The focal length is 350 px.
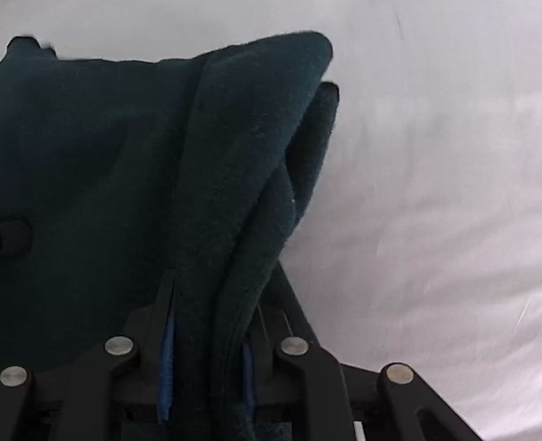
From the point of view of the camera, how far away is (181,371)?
94 millimetres

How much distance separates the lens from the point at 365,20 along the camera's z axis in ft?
0.973

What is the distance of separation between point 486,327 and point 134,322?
174mm

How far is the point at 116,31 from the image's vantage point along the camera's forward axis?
35.3 cm

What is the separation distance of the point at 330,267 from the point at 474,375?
104 millimetres

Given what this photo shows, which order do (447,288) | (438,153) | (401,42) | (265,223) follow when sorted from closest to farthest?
(265,223) < (447,288) < (438,153) < (401,42)

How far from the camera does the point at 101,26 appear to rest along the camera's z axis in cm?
36.8

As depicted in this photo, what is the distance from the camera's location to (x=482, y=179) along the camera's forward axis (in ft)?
0.664

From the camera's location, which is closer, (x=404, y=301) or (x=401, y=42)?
(x=404, y=301)

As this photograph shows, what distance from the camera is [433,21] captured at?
0.280 m

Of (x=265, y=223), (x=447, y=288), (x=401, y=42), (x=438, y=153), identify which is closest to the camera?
(x=265, y=223)

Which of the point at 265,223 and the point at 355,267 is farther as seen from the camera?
the point at 355,267

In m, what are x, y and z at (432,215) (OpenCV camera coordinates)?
(0.099, -0.001, 0.199)

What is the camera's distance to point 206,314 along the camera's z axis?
0.320 feet

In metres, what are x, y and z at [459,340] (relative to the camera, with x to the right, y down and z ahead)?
(0.102, 0.064, 0.160)

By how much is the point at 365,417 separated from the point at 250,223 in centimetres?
6.4

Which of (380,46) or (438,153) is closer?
(438,153)

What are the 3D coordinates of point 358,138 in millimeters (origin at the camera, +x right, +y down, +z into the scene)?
(61, -54, 233)

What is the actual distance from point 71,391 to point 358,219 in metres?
0.177

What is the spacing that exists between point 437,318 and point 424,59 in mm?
211

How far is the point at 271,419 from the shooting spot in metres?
0.070

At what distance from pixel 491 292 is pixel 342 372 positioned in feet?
0.479

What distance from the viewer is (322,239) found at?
20.3 cm
